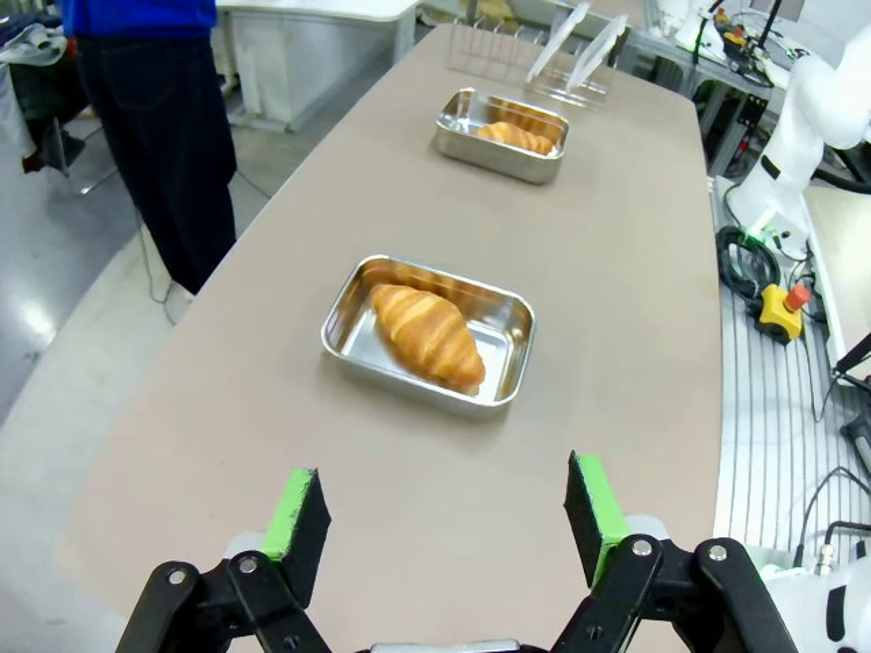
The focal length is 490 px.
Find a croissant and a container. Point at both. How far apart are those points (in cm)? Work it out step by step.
Croissant: at (430, 336), depth: about 46.3 cm
Container: at (500, 319), depth: about 50.9 cm
Difference in the image plane: about 7.4 cm
Depth difference = 50.9 - 46.3 = 4.6 cm
Straight-line distance = sqrt(difference in the image plane^2 + depth difference^2) = sqrt(7.4^2 + 4.6^2) = 8.7 cm
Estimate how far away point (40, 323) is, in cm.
146.0
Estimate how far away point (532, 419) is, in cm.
47.0
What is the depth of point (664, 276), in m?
0.597
